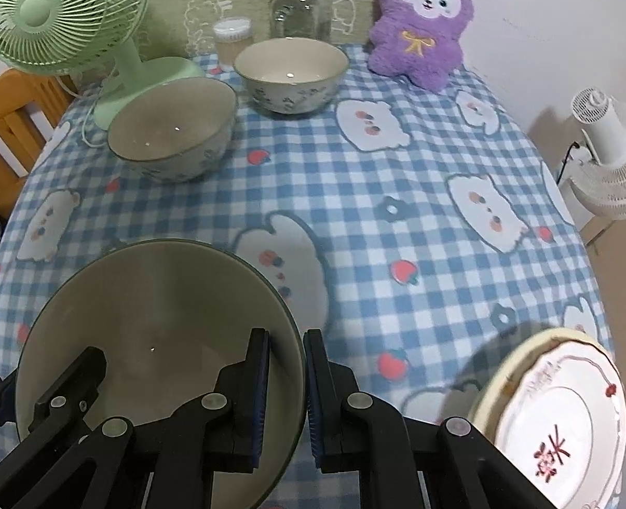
**Question:** Is distance camera to the surface at (340,256) smaller than 10 cm?
**Answer:** No

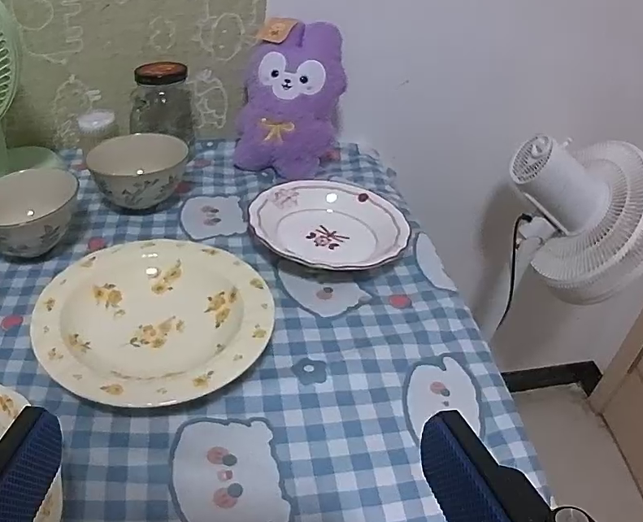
**Question:** Is distance camera to the surface at (265,489) smaller than 20 cm?
**Answer:** No

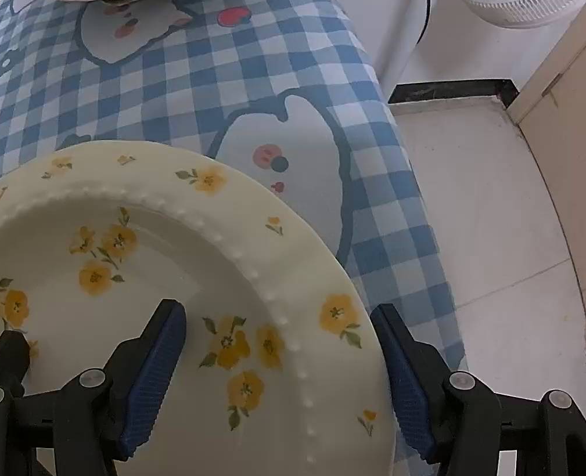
**Question:** Is distance camera to the surface at (141,220) smaller than 20 cm?
**Answer:** Yes

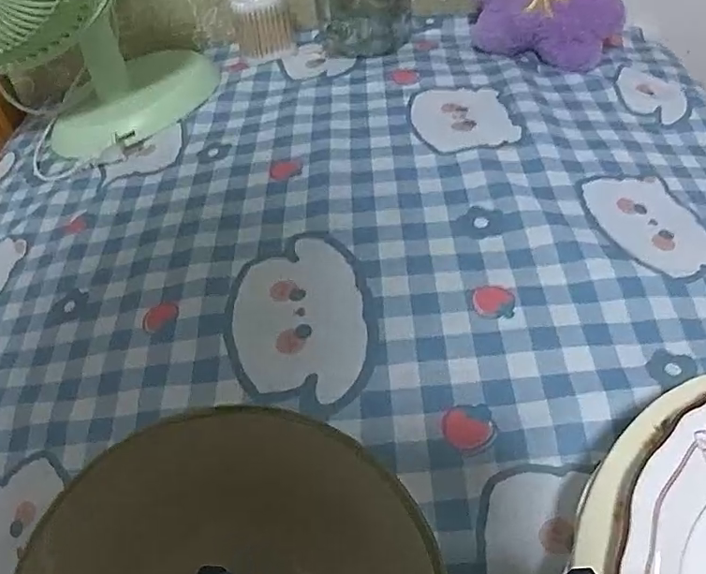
**Question:** Is distance camera to the surface at (502,322) smaller than 67 cm?
**Answer:** Yes

